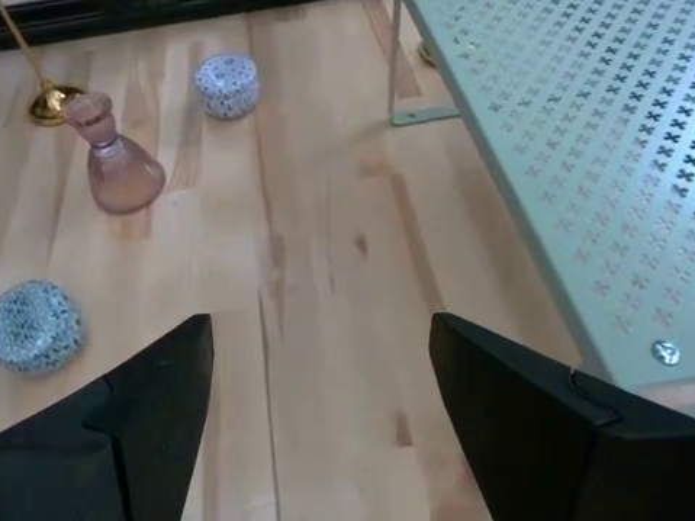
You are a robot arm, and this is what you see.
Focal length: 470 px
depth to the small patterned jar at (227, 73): 449 millimetres
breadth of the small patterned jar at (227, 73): 59 millimetres
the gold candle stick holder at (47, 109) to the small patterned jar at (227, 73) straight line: 211 millimetres
